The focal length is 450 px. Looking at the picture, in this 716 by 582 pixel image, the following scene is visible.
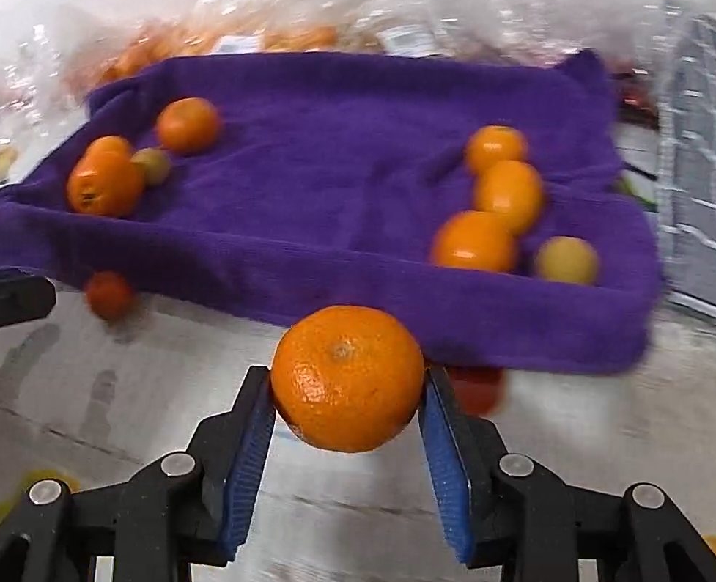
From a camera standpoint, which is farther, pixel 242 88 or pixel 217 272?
pixel 242 88

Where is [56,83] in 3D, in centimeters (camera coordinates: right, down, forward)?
(-28.9, -19.5, 32.6)

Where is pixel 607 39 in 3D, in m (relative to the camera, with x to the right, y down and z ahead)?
(0.189, -0.185, 0.262)

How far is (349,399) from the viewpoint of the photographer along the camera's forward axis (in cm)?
10.3

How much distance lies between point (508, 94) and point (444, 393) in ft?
0.830

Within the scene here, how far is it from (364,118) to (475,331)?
0.194 metres

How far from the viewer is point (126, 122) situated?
0.288 meters

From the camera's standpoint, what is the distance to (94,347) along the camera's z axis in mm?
183

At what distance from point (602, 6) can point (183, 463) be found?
0.363 metres

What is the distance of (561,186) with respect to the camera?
206mm

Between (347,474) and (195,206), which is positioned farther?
(195,206)

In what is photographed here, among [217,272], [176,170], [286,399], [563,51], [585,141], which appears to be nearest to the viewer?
[286,399]

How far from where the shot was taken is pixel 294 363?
10.9 cm

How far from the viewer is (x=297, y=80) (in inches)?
12.36

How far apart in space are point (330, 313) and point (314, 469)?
2.51 inches

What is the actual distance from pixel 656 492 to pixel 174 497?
8.9cm

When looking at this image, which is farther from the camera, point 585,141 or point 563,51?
point 563,51

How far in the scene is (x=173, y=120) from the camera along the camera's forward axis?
0.258m

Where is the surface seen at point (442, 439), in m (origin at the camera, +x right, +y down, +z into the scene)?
(0.019, 0.033, 0.095)

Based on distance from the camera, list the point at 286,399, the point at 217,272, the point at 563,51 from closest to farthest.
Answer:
the point at 286,399 → the point at 217,272 → the point at 563,51

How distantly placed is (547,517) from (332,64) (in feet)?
1.051

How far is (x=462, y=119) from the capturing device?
28.7cm

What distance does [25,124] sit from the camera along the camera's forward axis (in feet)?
1.070
